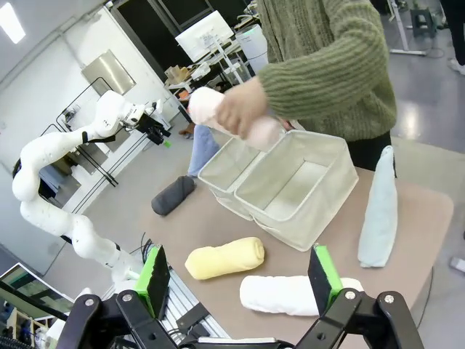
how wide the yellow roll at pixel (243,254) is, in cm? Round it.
About 8 centimetres.
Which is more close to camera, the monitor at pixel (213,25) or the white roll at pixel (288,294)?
The white roll is closer.
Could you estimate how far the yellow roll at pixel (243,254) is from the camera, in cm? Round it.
Maybe 67 centimetres.
